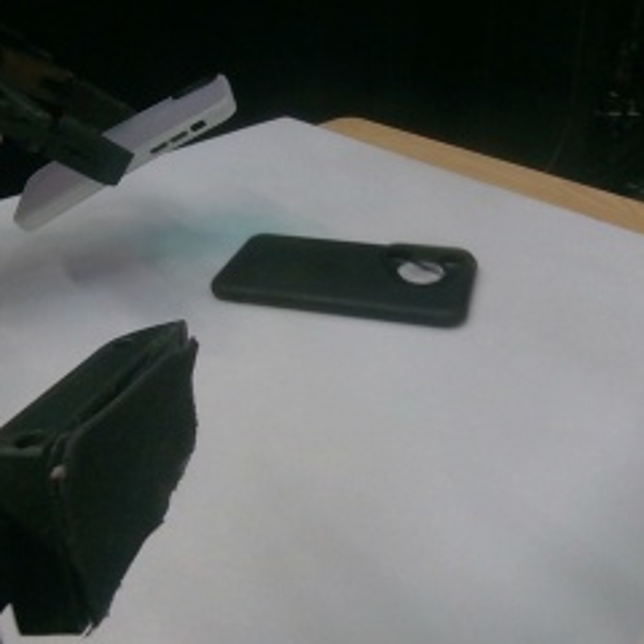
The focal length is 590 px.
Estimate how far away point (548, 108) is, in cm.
150.6
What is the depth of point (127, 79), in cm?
115.8
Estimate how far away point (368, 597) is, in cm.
21.3
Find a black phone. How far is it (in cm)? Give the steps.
Pixel: (350, 280)
Edge pixels: (225, 267), (473, 290)
Apparent size = √((473 − 225)² + (290 − 267)²) = 249 px
Physical size ≈ 16.3 cm
Depth = focal length × physical size ÷ apparent size = 590 × 16.3 ÷ 249 = 38.6 cm
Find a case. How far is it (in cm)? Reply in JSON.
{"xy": [178, 124], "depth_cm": 32.8}
